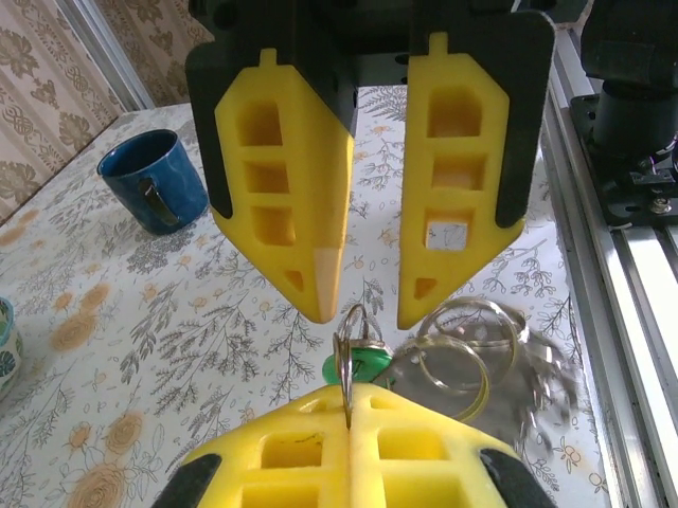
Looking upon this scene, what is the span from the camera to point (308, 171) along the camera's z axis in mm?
95

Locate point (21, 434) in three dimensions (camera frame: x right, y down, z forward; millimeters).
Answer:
(-252, 141, 321)

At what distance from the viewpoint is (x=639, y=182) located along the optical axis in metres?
0.333

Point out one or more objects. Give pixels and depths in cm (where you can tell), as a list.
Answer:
- floral counter (158, 318): 37.6 cm
- keyring (345, 344)

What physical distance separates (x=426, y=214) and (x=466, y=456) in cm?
4.9

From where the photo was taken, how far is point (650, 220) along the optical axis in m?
0.317

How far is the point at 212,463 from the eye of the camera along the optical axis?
0.204 ft

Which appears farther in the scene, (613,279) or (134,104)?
(134,104)

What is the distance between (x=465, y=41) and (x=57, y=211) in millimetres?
646

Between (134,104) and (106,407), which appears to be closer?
(106,407)

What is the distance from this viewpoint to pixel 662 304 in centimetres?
27.4

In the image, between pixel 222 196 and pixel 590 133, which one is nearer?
pixel 222 196

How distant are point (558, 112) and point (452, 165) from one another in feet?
1.443

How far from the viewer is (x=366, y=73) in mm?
129

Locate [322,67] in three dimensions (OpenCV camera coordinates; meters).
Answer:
(-0.005, -0.047, 0.104)

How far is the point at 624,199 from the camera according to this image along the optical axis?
33.0cm

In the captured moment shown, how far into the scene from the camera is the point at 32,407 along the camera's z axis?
1.107 ft

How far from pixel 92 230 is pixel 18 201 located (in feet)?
0.690
